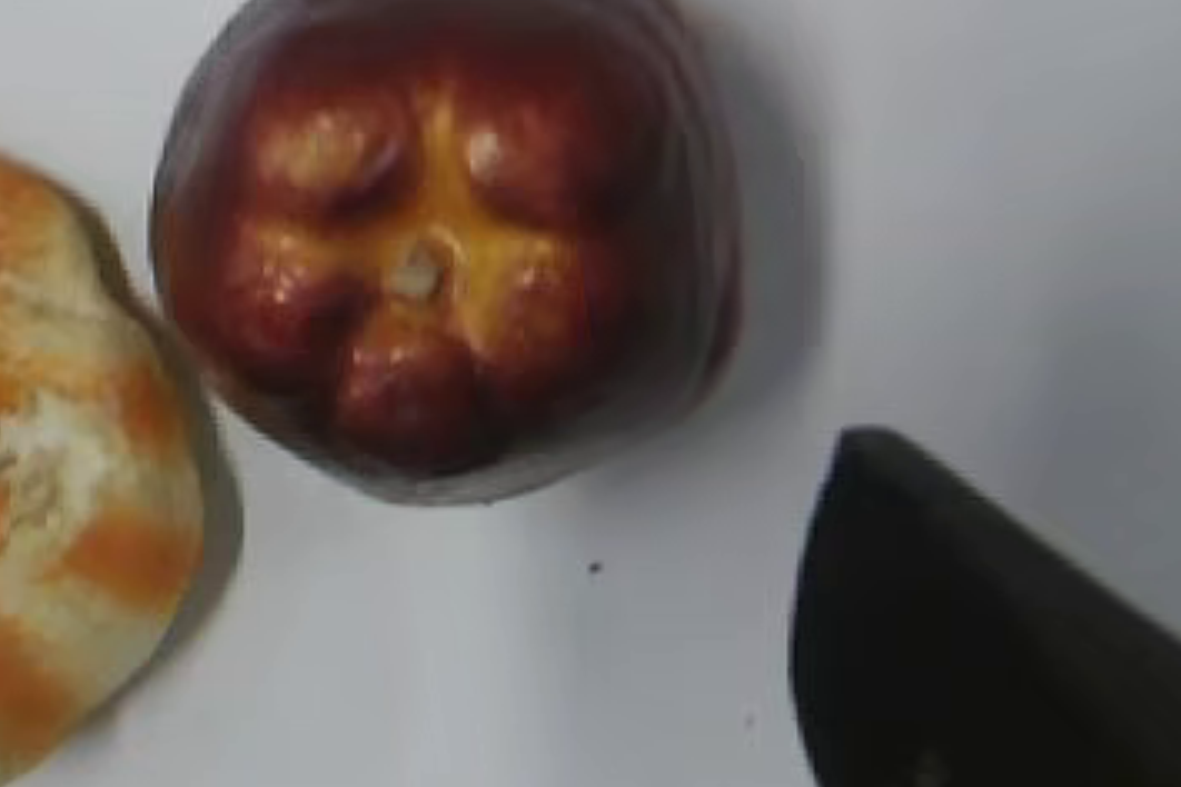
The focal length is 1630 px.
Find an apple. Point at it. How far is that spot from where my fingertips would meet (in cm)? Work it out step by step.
Where the fingertips would meet: at (355, 575), depth ≈ 12.1 cm
Apple: at (448, 211), depth ≈ 15.7 cm
Forward = object depth - fingertip depth = 15.7 - 12.1 = 3.6 cm
Right of the fingertips ≈ 0.9 cm
Down from the fingertips ≈ -2.7 cm
Straight-line distance = √(forward² + right² + down²) = √(3.6² + 0.9² + (-2.7)²) = 4.6 cm
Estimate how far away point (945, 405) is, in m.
0.222
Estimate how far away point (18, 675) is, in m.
0.223
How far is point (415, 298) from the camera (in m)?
0.158
